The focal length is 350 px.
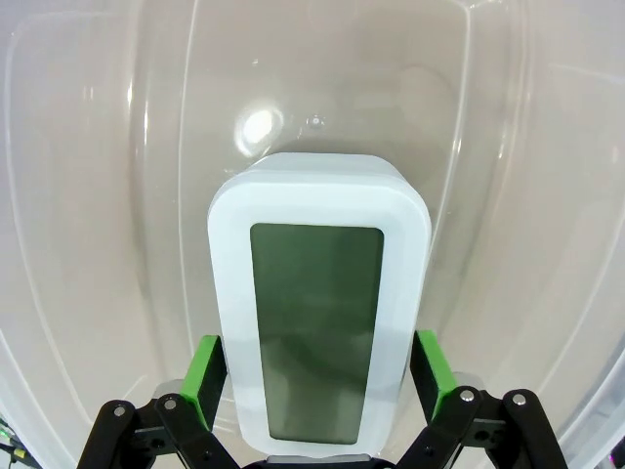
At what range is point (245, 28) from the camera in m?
0.12

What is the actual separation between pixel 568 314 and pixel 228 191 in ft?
0.60

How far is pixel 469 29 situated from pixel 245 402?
17.9 centimetres

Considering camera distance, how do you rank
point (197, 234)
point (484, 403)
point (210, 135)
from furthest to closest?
point (197, 234) > point (210, 135) > point (484, 403)

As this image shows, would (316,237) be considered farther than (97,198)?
No

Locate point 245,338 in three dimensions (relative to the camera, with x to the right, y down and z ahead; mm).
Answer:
(-24, 35, 125)

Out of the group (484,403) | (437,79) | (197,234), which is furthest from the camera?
(197,234)

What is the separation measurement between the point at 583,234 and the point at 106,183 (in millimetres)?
239

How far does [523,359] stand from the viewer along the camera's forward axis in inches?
6.76

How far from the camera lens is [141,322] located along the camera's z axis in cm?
19.3

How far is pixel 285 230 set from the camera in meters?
0.11

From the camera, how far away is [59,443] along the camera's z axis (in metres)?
0.30

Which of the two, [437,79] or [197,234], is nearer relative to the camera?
[437,79]

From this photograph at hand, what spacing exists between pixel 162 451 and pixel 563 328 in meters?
0.20

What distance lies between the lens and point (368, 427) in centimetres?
14.0

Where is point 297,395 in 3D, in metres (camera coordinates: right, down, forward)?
(-0.006, 0.062, 0.135)

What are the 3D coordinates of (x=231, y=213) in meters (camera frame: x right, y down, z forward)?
(-0.025, -0.009, 0.106)

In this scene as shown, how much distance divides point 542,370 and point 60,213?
301 millimetres

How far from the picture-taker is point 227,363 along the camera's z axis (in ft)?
0.45

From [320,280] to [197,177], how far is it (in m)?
0.08

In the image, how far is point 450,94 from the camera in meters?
0.13

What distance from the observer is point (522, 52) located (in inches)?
4.35

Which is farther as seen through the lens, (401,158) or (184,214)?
(184,214)
